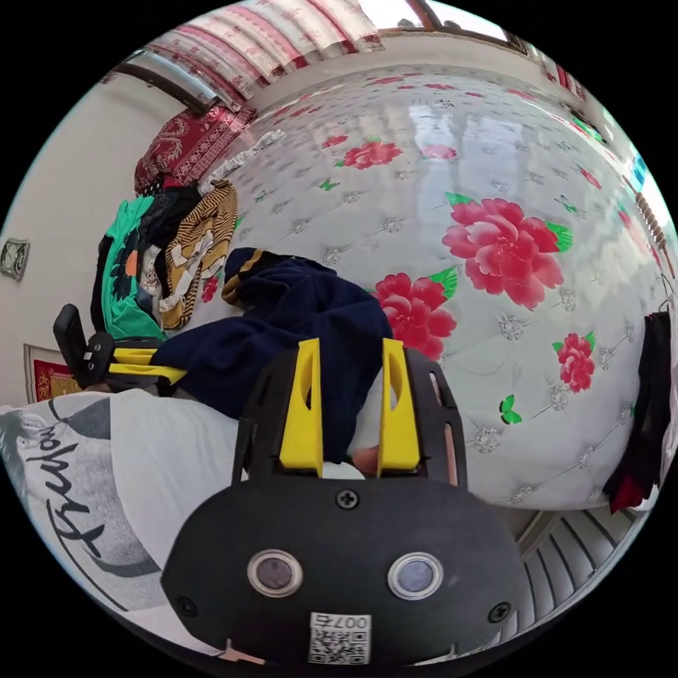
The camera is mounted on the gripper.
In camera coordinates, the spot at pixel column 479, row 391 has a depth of 20.1 cm.
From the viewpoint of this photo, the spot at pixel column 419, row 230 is 26.1 cm away.
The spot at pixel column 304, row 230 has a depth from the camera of 34.6 cm.
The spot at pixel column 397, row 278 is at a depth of 26.3 cm.
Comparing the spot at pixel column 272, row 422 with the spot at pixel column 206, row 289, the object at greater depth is the spot at pixel column 206, row 289.
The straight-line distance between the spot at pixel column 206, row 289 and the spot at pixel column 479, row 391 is 62.4 cm.
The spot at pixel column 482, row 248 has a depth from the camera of 22.1 cm.
